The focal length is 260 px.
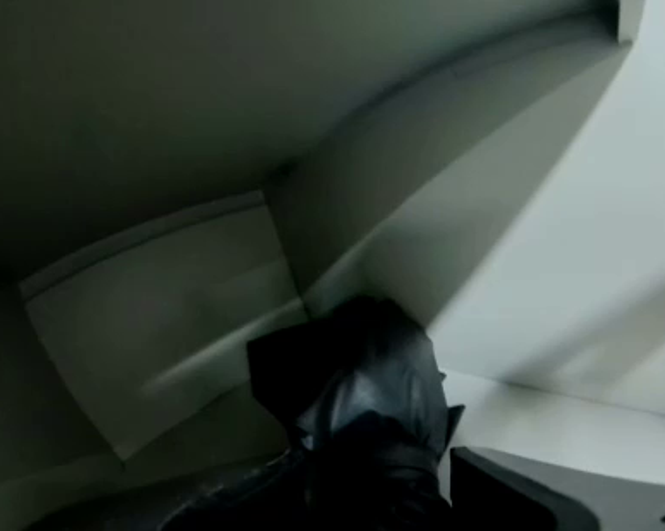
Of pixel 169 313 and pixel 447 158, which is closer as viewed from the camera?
pixel 447 158

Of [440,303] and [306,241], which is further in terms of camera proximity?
[306,241]

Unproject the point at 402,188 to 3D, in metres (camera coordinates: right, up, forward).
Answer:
(0.047, 0.054, 0.175)

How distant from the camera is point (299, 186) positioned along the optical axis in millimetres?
273

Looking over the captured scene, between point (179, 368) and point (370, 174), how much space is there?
280 millimetres

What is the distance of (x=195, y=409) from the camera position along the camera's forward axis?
26.3cm

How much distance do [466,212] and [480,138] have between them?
0.043 m

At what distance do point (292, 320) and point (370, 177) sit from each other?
21.5 cm

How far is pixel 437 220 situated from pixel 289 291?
234 mm

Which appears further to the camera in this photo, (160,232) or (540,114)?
(160,232)

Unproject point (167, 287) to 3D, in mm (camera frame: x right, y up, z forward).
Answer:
(-183, -18, 272)

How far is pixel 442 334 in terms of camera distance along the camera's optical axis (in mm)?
191

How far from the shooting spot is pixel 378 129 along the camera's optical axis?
0.176 m

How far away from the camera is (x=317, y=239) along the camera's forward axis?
0.275 meters

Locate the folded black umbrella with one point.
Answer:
(356, 406)

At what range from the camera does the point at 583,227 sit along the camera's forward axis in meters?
0.096

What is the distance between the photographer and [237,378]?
30.0 centimetres

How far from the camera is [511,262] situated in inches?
5.20
